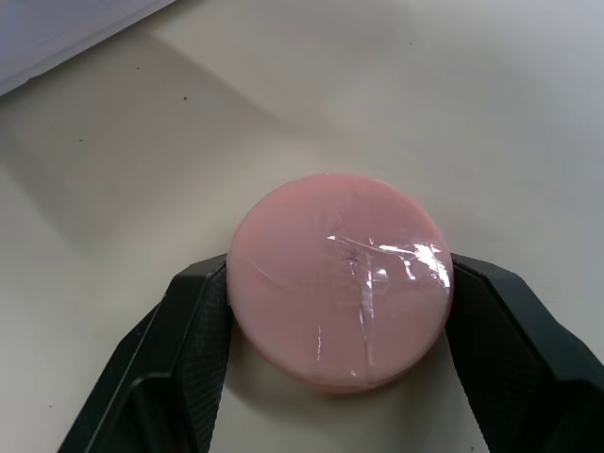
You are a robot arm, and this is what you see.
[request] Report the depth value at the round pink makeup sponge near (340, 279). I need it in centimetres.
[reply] 8.2 cm
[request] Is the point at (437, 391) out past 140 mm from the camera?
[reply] Nope
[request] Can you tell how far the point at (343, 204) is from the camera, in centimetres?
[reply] 9.1 cm
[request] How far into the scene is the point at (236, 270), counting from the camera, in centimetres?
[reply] 8.5 cm
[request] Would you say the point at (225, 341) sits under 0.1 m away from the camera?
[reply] Yep
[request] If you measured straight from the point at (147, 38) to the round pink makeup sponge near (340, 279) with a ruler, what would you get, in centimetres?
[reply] 13.5 cm
